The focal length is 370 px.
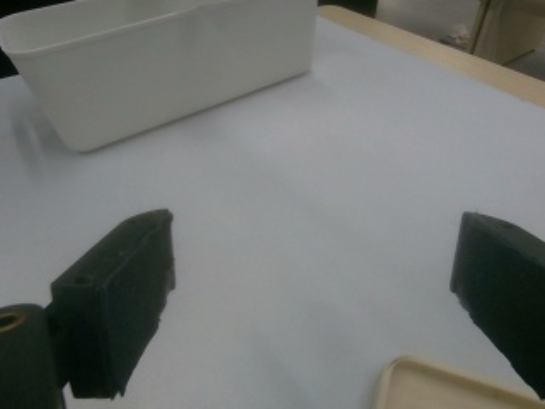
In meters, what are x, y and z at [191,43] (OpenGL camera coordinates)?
(-0.068, 0.136, -0.312)

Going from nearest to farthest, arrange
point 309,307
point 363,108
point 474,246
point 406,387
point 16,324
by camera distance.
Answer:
point 16,324, point 474,246, point 406,387, point 309,307, point 363,108

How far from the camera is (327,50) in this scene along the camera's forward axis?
44.6cm

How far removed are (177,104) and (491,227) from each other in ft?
1.003

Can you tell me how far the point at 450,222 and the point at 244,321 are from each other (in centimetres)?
15.3

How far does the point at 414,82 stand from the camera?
0.384 meters

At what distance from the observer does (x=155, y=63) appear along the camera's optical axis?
0.306m

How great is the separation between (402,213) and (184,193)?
161 millimetres

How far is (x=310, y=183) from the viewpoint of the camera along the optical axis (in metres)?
0.285

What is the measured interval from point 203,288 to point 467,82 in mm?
339

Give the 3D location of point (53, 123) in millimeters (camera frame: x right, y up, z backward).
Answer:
(-178, 66, -303)

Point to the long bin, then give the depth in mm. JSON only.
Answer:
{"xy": [174, 69], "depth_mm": 317}

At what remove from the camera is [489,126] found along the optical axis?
0.324m

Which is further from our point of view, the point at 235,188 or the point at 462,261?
the point at 235,188

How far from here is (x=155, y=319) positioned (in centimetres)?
8.7

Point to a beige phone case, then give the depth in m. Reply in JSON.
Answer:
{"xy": [438, 387], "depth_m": 0.175}

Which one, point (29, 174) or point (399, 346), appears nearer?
point (399, 346)

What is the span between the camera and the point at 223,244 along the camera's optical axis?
24.8 centimetres

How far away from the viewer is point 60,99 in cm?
28.4
